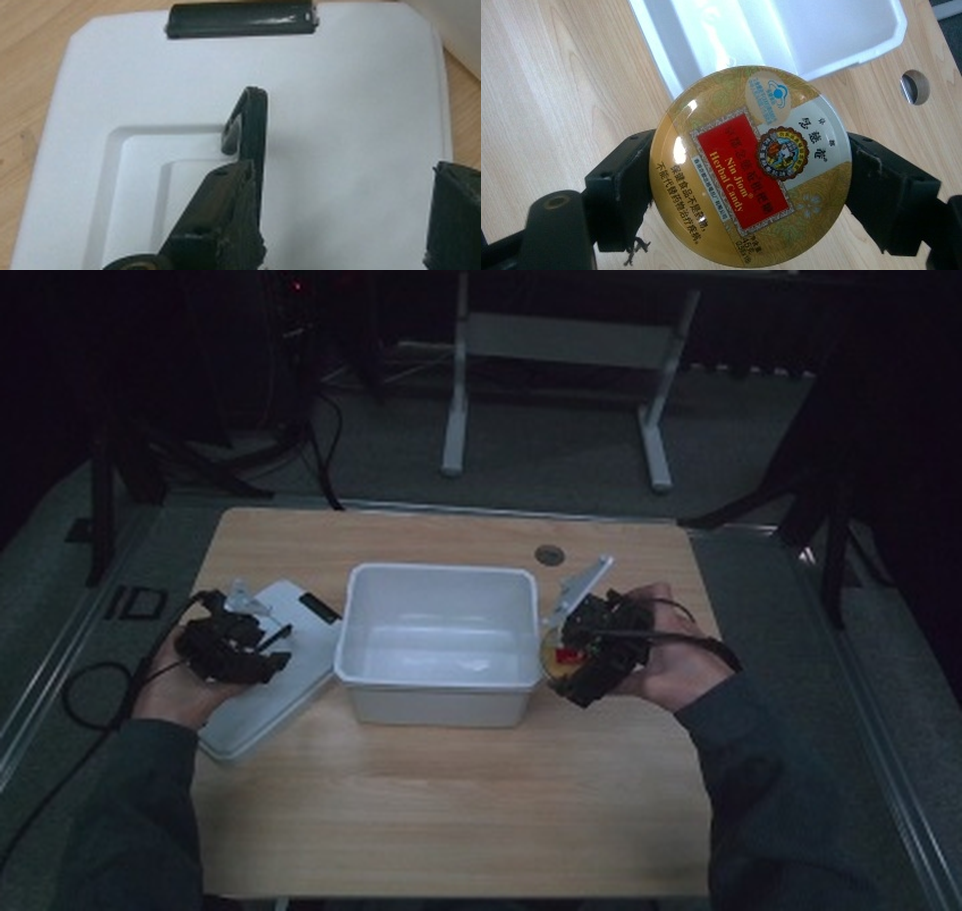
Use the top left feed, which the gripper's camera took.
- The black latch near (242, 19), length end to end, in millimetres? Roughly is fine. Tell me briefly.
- About 68 mm, I think.
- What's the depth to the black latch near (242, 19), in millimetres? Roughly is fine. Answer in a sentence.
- It's roughly 196 mm from the lens.
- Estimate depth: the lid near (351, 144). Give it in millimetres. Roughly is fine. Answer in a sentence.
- I'd say 178 mm.
